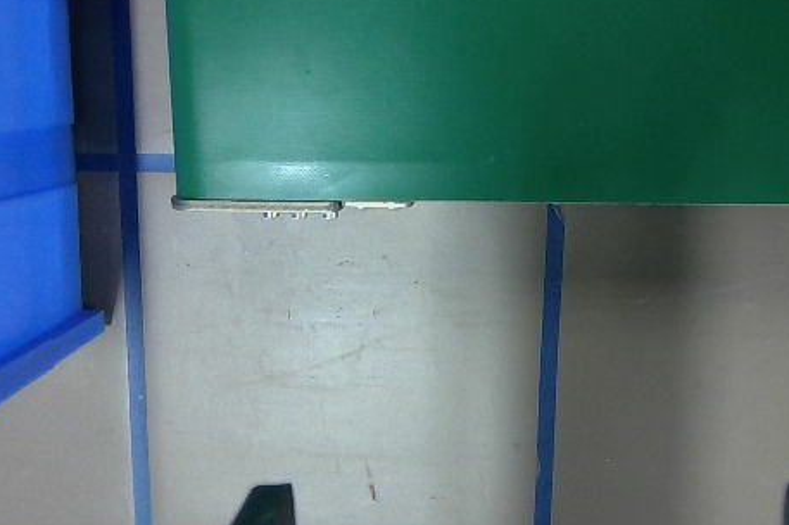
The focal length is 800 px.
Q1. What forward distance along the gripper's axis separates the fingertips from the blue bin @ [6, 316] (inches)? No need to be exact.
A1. 9

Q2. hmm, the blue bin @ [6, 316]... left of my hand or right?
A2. left

